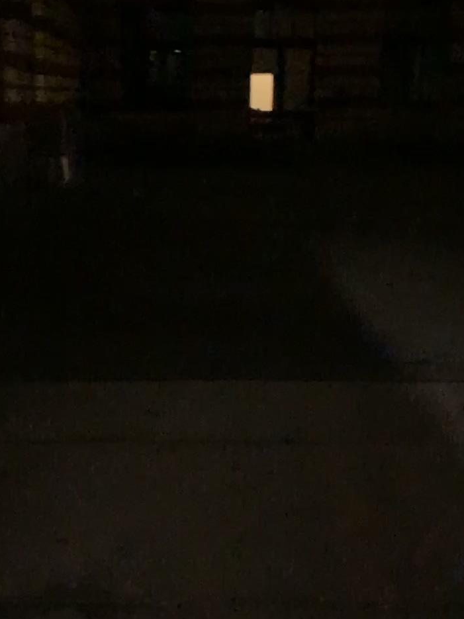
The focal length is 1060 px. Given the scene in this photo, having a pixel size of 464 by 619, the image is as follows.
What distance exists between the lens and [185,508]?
341 centimetres

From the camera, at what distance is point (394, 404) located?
14.5 feet

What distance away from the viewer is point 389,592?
2941 millimetres

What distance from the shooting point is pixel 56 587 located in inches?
114

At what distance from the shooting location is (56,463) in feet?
12.2

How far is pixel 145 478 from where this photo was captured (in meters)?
3.63
